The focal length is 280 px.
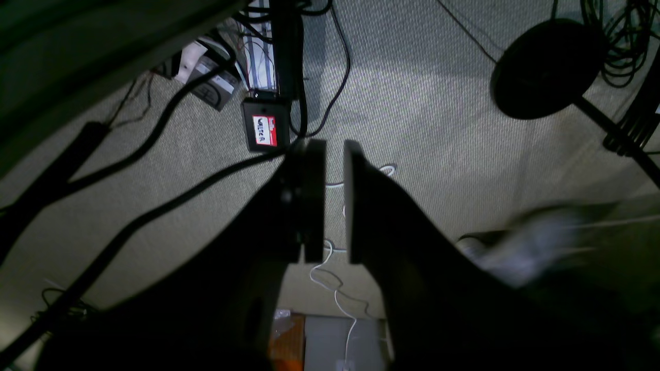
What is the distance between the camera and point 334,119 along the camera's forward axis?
0.650 meters

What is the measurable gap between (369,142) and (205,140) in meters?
0.408

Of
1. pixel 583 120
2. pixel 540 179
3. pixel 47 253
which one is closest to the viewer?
pixel 583 120

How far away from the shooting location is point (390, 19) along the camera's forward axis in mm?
513

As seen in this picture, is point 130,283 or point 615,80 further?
point 130,283

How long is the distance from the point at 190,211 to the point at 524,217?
103.3 centimetres

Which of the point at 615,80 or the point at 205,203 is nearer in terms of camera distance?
the point at 615,80

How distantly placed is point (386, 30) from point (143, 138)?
0.620 meters

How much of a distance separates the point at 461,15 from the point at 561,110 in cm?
33.4

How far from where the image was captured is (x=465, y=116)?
64.4cm

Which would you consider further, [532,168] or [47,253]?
[47,253]

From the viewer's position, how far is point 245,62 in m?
0.531

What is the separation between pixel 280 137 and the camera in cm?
60.1

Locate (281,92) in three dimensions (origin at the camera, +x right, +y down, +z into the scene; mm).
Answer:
(-96, -181, 548)

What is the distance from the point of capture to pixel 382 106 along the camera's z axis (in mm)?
629

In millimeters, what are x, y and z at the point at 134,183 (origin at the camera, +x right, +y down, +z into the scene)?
(-556, -6, 799)

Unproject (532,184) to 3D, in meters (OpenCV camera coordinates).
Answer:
(0.558, -0.005, 0.777)

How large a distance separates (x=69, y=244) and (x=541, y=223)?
62.71 inches

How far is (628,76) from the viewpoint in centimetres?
57.0

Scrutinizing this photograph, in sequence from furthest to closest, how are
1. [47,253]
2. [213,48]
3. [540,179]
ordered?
1. [47,253]
2. [540,179]
3. [213,48]

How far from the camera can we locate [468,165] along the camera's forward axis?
28.96 inches

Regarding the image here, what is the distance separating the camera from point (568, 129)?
661 millimetres

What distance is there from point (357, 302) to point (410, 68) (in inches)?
41.44
